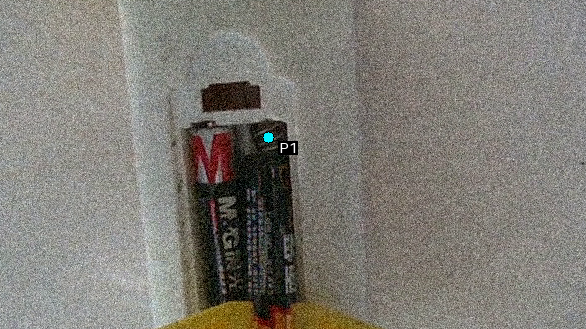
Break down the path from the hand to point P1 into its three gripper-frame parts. left: 0.001 metres, up: 0.031 metres, forward: 0.019 metres
